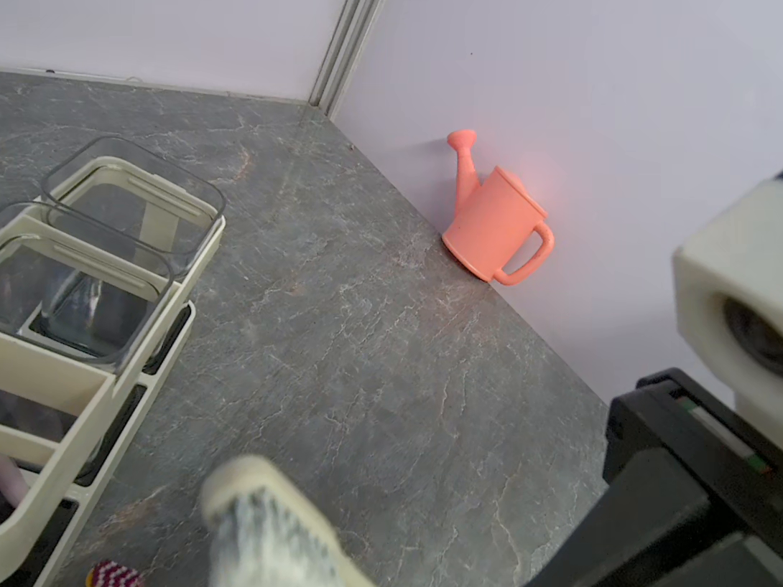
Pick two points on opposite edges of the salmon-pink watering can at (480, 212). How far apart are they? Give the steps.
Physical span ≈ 12.4 cm
Edges: (445, 245), (517, 179)
Apparent span = √((517 − 445)² + (245 − 179)²) = 98 px
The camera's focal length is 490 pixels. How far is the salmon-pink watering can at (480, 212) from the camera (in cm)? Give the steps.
Distance = focal length × physical span ÷ apparent span = 490 × 12.4 ÷ 98 = 62.0 cm
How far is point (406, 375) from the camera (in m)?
0.466
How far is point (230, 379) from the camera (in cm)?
35.7
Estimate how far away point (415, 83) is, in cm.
73.0
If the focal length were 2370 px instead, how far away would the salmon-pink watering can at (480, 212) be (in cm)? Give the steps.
Distance = focal length × physical span ÷ apparent span = 2370 × 12.4 ÷ 98 = 299.9 cm
